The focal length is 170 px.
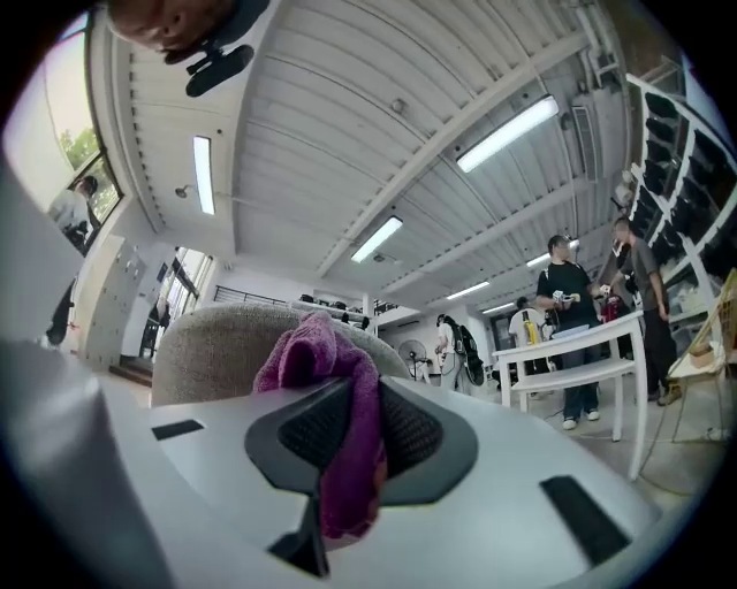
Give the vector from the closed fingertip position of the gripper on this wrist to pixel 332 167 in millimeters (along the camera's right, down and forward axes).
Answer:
(-450, -1648, 1807)

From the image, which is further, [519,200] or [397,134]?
[519,200]

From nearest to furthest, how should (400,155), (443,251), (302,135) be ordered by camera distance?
(302,135)
(400,155)
(443,251)

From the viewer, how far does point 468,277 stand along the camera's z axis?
14.535 feet

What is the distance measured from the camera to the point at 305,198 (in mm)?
2345

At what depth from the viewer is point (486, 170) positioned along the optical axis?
1773 mm

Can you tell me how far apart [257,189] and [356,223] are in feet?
5.34

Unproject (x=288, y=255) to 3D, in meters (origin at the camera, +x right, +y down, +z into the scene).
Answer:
(-1.800, -0.828, 3.691)

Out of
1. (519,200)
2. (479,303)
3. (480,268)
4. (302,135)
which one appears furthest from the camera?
(479,303)

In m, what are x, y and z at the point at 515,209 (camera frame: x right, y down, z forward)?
(2.492, -1.402, 2.265)

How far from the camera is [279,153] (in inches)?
65.46

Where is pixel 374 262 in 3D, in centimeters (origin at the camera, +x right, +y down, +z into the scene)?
(15.2, -67.9, 393.3)

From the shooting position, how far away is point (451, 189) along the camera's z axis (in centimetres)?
212.8

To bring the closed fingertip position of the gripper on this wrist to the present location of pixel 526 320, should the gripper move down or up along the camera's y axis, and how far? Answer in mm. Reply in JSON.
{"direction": "down", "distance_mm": 118}

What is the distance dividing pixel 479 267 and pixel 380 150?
363.5 cm

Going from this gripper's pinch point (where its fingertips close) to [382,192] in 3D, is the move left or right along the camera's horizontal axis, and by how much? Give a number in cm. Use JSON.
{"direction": "right", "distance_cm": 20.8}

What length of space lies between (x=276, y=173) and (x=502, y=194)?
10.767 ft

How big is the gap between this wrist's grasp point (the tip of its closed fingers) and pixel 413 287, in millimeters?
5015

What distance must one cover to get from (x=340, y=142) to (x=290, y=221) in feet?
5.26

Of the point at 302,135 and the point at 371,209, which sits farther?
the point at 371,209

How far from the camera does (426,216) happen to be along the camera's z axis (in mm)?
2642

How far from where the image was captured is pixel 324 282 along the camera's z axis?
4.35 meters

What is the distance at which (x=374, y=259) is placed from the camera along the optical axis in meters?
3.12

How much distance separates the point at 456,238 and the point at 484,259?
3.884 ft

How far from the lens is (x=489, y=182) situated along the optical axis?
1923 millimetres

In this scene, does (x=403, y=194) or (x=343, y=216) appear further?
(x=343, y=216)

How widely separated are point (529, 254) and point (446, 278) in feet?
7.30
